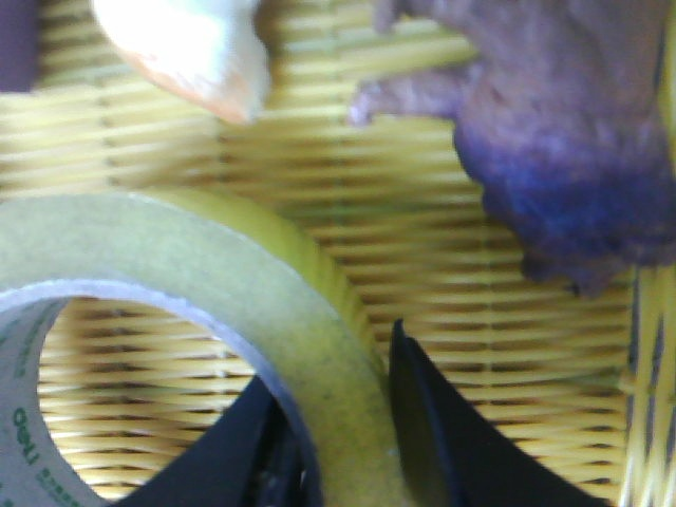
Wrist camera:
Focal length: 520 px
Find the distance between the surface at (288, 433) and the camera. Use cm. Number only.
8.2
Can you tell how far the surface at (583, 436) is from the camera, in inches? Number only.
5.6
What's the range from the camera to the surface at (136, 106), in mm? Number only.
147
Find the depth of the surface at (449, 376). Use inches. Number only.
5.7
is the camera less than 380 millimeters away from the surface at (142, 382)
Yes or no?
yes
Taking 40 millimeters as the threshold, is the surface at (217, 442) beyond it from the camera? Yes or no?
yes
